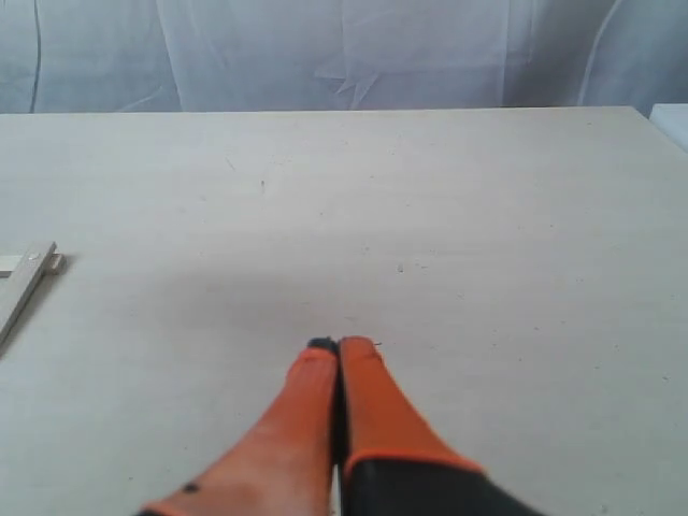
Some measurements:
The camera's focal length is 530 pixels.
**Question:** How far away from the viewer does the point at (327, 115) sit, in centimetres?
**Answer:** 65.4

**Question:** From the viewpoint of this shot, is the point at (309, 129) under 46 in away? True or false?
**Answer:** true

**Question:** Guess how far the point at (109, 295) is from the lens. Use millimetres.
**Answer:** 398

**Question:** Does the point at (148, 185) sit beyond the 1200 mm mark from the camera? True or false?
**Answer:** false

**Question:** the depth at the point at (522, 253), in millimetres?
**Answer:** 426

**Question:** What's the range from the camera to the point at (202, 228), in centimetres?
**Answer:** 46.6

